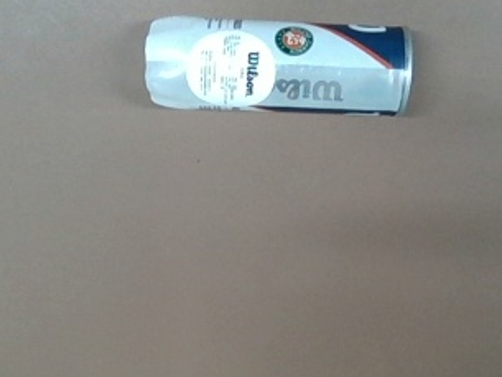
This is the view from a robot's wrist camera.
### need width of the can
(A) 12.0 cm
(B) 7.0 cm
B

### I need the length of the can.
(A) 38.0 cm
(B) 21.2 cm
B

